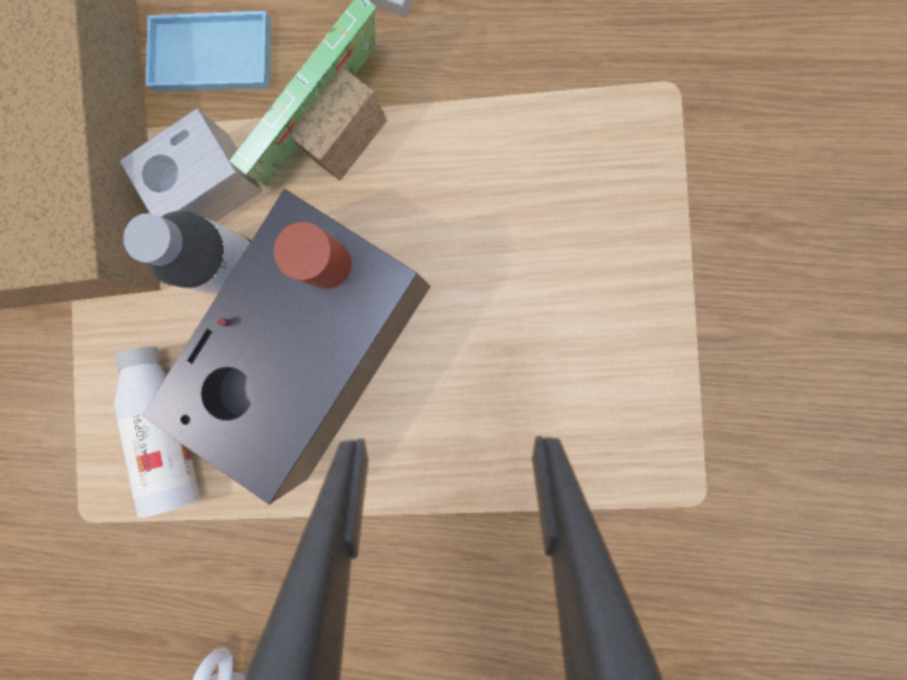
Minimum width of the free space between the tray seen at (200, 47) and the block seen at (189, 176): 0.037 metres
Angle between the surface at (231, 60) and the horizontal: 0°
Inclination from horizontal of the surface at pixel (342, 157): 90°
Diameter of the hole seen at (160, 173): 0.029 metres
